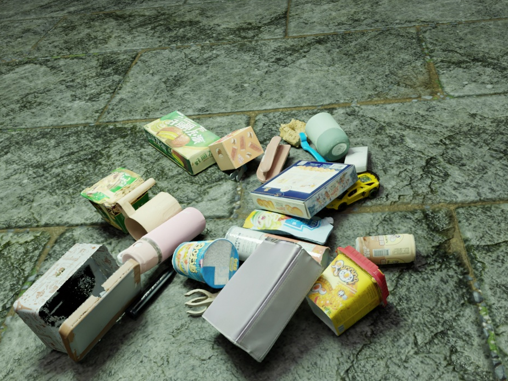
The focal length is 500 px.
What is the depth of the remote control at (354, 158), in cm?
126.2
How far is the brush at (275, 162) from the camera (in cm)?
127.5
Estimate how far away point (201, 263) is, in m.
0.97
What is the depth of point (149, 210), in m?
1.10
